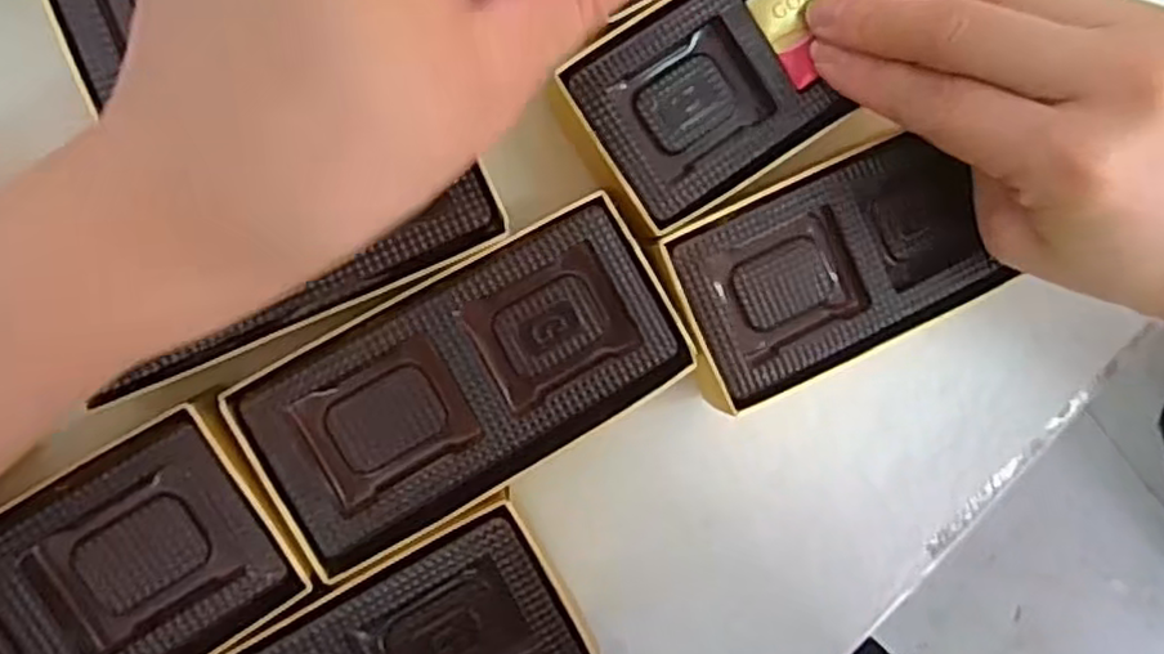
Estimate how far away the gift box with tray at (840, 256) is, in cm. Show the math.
Opposite edges: (690, 328), (972, 194)
Actual span: about 9.8 cm
Span in pixels = sqrt((972 - 690)^2 + (328 - 194)^2) = 312 px
Focal length: about 860 px
Depth = focal length * actual span / span in pixels = 860 * 9.8 / 312 = 27.0 cm
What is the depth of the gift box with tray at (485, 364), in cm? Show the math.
Opposite edges: (274, 493), (653, 278)
Actual span: about 12.5 cm
Span in pixels = sqrt((653 - 274)^2 + (493 - 278)^2) = 436 px
Depth = focal length * actual span / span in pixels = 860 * 12.5 / 436 = 24.7 cm
